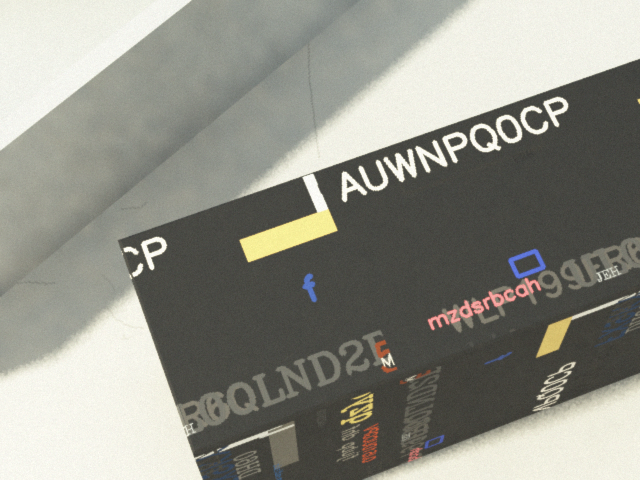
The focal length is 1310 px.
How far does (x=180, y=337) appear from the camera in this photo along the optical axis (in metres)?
0.34

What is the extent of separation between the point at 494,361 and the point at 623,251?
4.5cm

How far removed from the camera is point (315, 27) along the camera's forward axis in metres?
0.48

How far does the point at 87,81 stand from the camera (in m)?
0.39

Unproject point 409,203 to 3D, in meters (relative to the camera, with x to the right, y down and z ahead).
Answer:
(0.024, -0.010, 0.355)

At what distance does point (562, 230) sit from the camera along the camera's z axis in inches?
13.82

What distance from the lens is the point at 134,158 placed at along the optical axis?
17.66 inches

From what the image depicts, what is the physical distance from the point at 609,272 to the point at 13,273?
204 mm

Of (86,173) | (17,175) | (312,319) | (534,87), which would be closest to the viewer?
(312,319)

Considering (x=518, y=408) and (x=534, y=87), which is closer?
(x=518, y=408)

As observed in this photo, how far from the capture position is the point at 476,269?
1.137ft

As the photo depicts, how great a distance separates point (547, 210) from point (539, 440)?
10.0 centimetres

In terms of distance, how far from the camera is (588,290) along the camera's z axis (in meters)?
0.34

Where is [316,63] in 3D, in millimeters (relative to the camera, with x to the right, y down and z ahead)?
(-1, -65, 483)

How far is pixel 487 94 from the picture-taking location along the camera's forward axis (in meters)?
0.48

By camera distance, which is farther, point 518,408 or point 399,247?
point 518,408

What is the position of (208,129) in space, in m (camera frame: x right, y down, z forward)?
(-0.040, -0.040, 0.472)

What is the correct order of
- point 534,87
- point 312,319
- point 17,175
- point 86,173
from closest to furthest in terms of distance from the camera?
point 312,319
point 17,175
point 86,173
point 534,87

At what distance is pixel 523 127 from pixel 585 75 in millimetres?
125

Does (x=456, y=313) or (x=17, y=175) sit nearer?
(x=456, y=313)

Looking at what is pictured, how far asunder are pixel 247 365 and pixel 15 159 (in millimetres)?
109

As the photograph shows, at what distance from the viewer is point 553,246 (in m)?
0.35

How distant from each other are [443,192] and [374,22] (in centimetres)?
15.1
